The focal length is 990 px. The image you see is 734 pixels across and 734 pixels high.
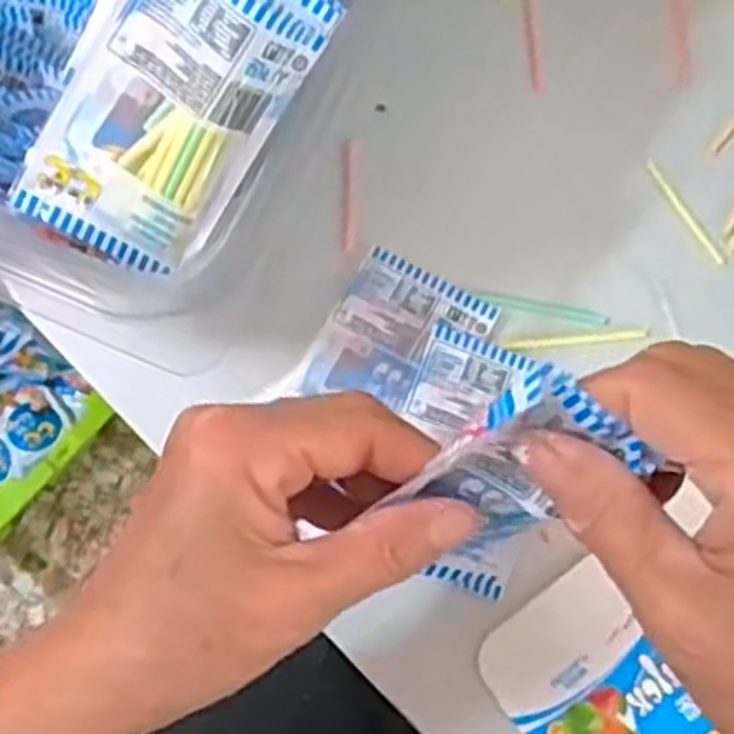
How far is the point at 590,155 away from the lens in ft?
1.58

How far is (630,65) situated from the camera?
49.8cm

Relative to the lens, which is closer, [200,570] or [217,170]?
[200,570]

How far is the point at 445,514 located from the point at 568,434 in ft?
0.14

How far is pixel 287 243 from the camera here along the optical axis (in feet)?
1.51

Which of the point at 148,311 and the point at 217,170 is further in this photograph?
the point at 148,311

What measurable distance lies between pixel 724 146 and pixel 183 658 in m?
0.37

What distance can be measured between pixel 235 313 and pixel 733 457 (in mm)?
278

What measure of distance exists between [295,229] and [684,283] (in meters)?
0.18

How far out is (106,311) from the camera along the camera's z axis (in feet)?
1.48

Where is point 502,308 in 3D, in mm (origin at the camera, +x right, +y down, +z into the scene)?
(62, -27, 455)

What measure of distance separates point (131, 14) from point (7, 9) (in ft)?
0.41

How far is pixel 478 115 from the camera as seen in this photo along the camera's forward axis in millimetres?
487

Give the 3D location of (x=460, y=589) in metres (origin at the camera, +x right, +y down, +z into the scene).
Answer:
(0.039, 0.093, 0.416)

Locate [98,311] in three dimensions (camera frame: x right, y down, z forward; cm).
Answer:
(-12.4, -2.6, 44.9)

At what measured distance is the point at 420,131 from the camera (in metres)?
0.48

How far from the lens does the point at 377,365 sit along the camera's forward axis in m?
0.44

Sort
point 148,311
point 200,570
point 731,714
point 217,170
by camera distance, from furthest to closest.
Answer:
1. point 148,311
2. point 217,170
3. point 200,570
4. point 731,714

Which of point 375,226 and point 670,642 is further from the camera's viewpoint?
point 375,226

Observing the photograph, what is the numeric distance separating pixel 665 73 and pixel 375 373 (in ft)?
0.71

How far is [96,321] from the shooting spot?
45.0 centimetres

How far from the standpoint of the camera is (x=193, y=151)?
1.066ft

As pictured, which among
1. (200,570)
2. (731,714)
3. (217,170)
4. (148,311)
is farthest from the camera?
(148,311)
